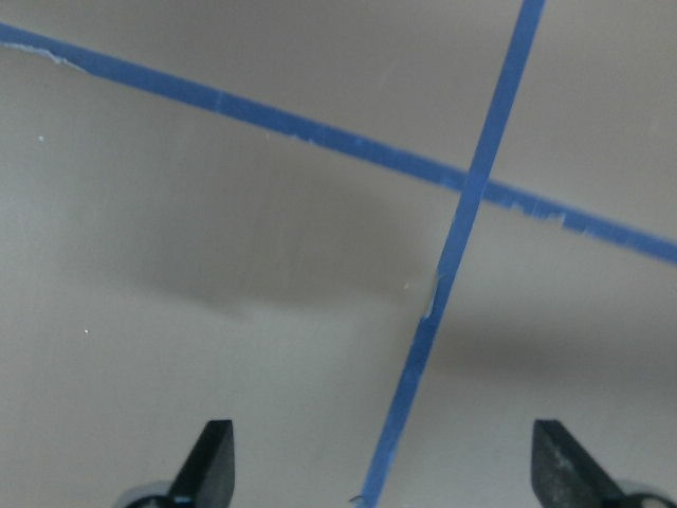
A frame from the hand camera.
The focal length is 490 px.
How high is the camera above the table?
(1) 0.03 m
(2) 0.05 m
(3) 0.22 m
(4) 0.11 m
3
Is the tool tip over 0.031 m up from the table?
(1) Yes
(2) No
1
